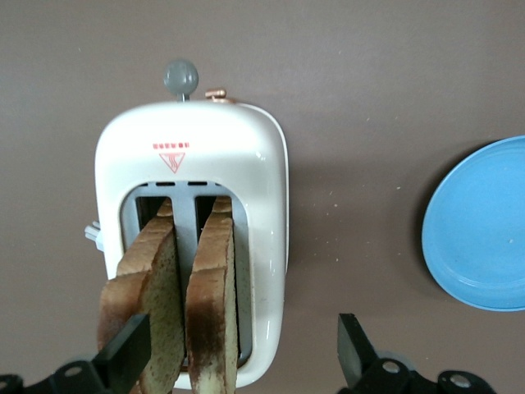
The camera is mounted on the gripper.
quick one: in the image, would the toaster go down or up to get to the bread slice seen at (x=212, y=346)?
down
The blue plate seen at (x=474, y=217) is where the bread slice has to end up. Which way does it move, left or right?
right
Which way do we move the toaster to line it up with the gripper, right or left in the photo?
right
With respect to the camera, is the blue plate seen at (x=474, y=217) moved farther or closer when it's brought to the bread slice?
closer
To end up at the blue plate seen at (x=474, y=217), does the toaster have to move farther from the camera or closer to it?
farther
